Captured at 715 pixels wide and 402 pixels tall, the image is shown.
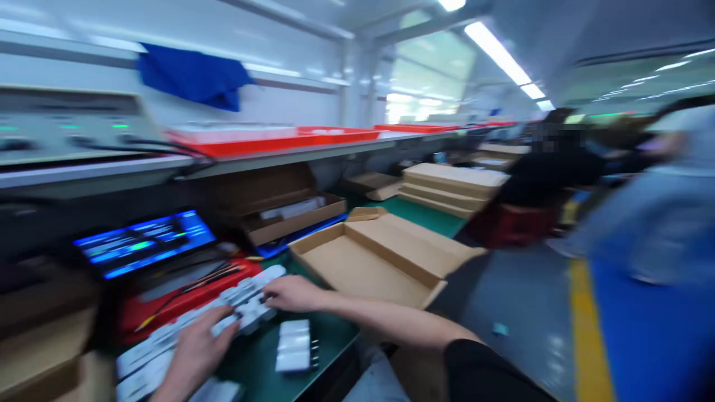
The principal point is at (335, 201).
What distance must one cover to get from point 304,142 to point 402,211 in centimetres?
68.6

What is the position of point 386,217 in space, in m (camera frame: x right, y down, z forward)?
(0.240, 0.097, 0.836)

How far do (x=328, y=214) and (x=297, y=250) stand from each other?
23.0 cm

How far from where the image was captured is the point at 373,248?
590 mm

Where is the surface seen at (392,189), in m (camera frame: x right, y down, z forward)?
(0.358, -0.107, 1.115)

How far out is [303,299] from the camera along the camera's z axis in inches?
14.61

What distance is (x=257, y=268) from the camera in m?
0.577

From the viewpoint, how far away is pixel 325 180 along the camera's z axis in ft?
3.608

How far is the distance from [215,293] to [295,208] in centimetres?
50.9

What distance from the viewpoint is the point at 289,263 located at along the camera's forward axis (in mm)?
602

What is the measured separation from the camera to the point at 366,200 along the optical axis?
1.068 metres

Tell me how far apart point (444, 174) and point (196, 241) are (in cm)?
105.9

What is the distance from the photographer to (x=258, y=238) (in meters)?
0.655

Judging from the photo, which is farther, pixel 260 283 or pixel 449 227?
pixel 449 227

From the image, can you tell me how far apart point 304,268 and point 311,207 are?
0.416m

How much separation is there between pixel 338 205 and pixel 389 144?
1.459 ft

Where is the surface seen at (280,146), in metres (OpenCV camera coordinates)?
(-0.142, -0.192, 0.460)

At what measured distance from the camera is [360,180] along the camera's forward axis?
1230mm

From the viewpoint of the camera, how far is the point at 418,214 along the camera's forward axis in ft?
3.053
